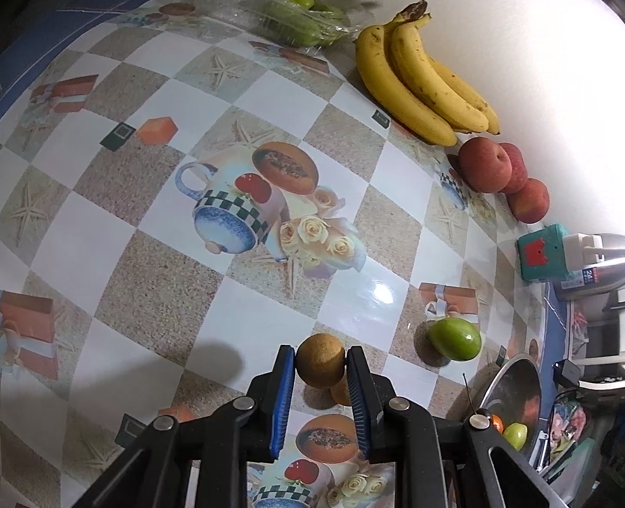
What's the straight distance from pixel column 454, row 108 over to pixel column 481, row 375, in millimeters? 296 millimeters
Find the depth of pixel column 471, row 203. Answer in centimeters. About 28.4 centimeters from the camera.
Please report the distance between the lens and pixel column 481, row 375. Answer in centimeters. Roughly 23.1 centimeters.
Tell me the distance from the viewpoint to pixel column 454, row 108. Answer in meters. Maybe 0.231 meters.
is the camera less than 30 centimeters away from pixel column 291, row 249 Yes.
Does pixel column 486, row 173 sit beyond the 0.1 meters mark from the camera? Yes.
